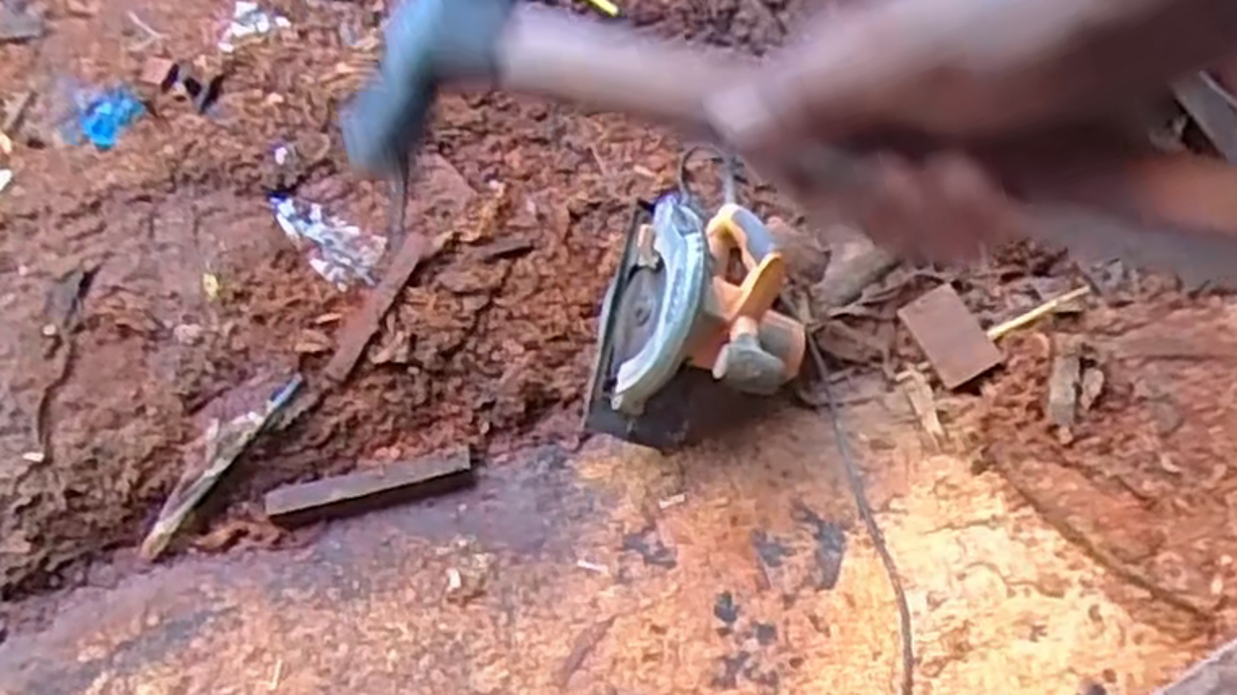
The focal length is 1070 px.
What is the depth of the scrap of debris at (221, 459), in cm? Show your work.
Opposite edges: (297, 371), (140, 557)
Actual size ≈ 30.6 cm
Size in pixels = √((297 − 140)² + (557 − 371)²) = 243 px
Distance = focal length × actual size ÷ size in pixels = 1070 × 30.6 ÷ 243 = 134.7 cm
